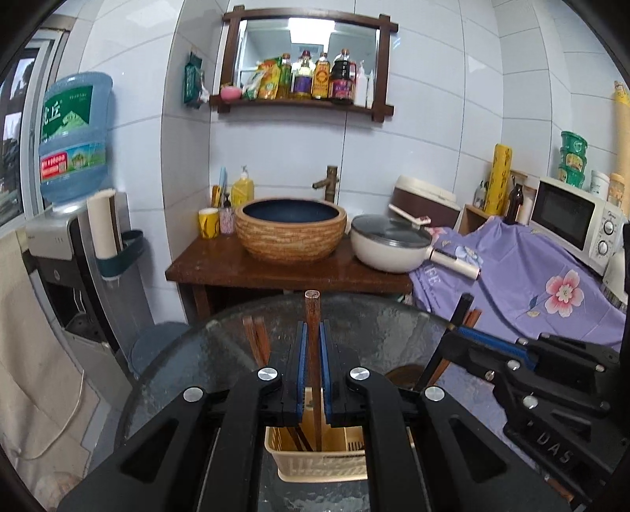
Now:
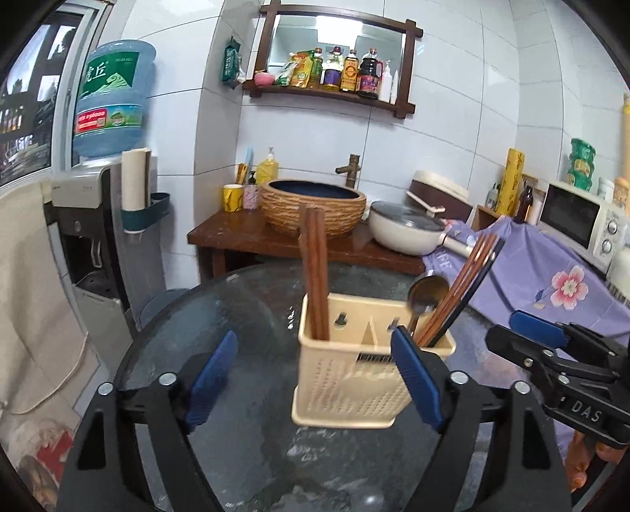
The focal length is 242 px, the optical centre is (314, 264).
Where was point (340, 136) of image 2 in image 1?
[316, 146]
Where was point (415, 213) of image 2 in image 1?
[399, 227]
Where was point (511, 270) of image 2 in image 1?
[503, 276]
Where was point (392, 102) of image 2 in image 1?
[368, 106]
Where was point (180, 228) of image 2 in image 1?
[158, 262]
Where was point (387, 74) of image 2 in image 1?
[362, 76]
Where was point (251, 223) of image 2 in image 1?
[229, 250]
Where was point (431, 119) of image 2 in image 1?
[412, 119]
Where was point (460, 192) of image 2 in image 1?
[446, 196]
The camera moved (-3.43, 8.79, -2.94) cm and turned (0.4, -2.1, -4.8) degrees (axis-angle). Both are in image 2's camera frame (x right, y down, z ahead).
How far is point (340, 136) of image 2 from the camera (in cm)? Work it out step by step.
Same point in image 1: (316, 146)
Lens distortion: too large to triangulate
Estimated depth ~ 98.0 cm
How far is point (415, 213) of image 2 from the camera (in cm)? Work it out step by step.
Same point in image 1: (399, 227)
Lens distortion: too large to triangulate
Estimated depth ~ 80.5 cm
